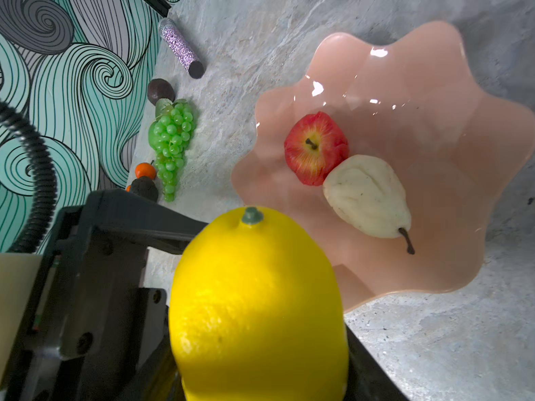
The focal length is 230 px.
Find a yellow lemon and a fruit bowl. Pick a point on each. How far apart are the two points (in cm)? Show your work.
Yellow lemon: at (259, 336), depth ≈ 6.4 cm
Fruit bowl: at (400, 94), depth ≈ 22.4 cm
Offset across the image ≈ 19.1 cm
Depth offset = 22.4 - 6.4 = 16.0 cm
Straight-line distance = √(offset across the image² + depth offset²) = √(19.1² + 16.0²) = 24.9 cm
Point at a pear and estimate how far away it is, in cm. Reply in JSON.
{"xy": [363, 190], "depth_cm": 18.9}
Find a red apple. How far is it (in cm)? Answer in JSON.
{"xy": [316, 146], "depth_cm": 22.4}
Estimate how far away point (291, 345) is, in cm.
6.5
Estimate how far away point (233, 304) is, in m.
0.066
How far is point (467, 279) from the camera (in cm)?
14.3
